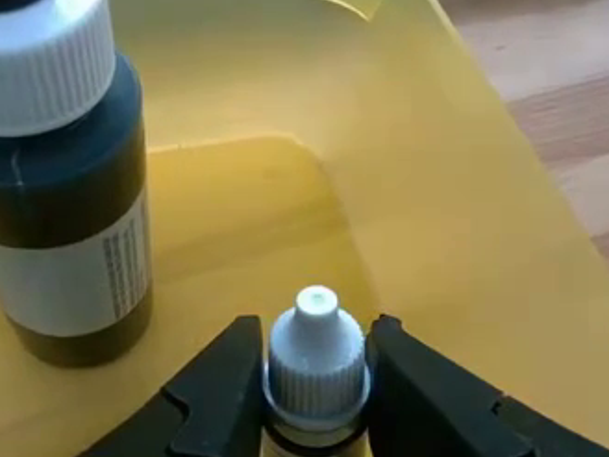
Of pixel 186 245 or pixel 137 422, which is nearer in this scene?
pixel 137 422

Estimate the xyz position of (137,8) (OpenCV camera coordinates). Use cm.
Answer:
(-4.4, -5.8, 15.6)

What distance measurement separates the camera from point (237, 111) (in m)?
0.194

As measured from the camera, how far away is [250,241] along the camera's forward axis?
17.6cm

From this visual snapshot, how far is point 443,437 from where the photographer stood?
2.80 inches

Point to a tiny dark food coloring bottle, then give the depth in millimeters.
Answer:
[315,393], 87 millimeters

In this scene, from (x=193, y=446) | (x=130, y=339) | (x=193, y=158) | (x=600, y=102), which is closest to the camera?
(x=193, y=446)

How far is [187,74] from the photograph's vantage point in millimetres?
180

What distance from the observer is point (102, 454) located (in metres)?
0.059

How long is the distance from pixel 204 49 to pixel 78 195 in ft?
0.317

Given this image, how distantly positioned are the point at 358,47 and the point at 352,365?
0.108 metres

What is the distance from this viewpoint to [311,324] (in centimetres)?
8.5

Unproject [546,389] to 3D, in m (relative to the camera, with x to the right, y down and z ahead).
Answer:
(0.048, 0.032, 0.120)

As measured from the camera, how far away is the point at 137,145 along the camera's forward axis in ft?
0.312

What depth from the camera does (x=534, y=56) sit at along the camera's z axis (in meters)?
0.245

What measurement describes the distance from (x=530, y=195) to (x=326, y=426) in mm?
65

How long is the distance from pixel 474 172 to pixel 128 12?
97 millimetres

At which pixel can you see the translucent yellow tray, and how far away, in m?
(484, 185), 0.136 m

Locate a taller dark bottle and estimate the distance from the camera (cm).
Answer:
(32, 185), 8.4 cm

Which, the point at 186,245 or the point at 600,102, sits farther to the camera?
the point at 600,102
